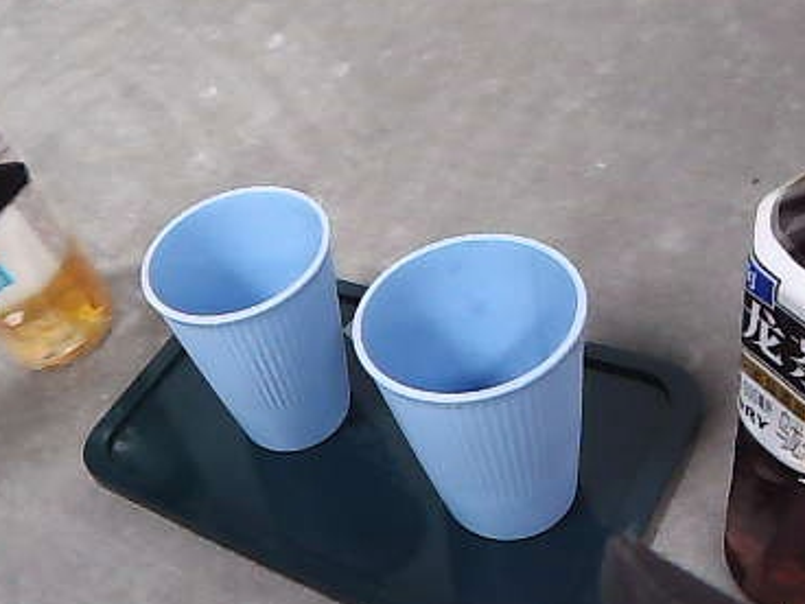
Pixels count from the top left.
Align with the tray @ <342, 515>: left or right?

right

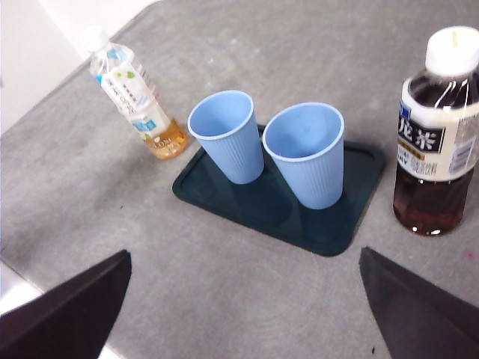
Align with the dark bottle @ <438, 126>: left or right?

right

